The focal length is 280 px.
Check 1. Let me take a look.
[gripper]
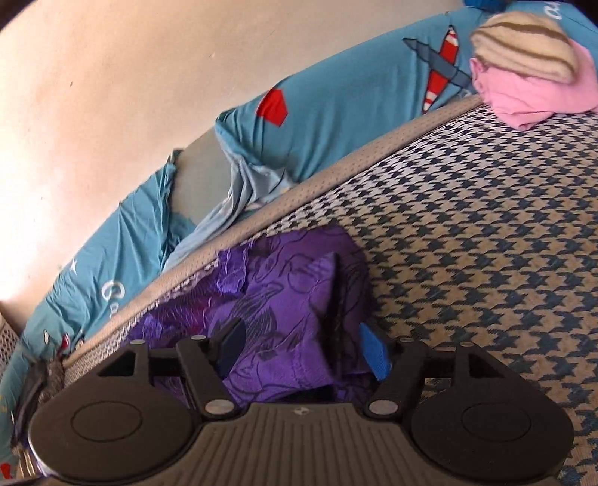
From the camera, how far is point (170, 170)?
405 mm
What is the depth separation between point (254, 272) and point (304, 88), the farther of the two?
90 mm
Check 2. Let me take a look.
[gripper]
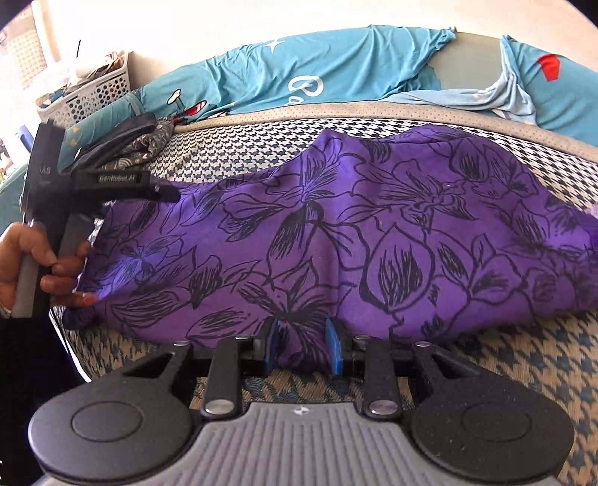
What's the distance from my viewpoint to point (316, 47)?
421 mm
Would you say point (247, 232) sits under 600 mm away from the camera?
yes
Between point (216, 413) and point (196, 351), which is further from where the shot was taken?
point (196, 351)
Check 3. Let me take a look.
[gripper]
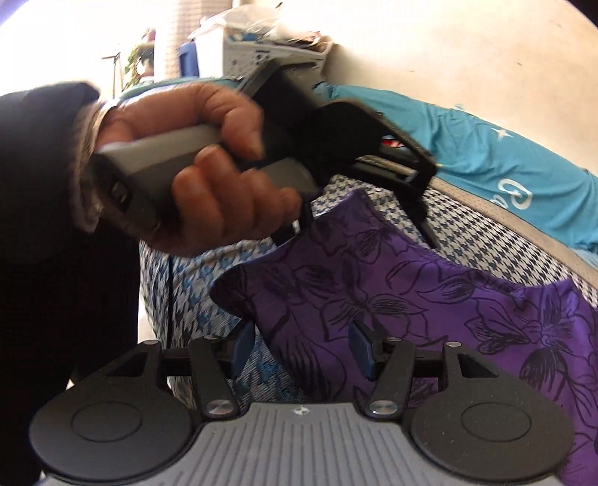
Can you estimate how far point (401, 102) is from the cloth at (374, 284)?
556 mm
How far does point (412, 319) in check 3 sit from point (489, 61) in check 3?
645 mm
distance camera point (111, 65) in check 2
598 mm
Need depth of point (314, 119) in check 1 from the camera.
387 mm
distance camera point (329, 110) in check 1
382 mm
